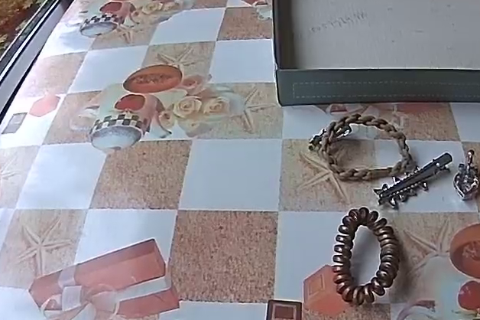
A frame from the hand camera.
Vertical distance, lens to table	24.8 cm
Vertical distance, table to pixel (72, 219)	0.0 cm
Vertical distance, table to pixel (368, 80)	2.5 cm
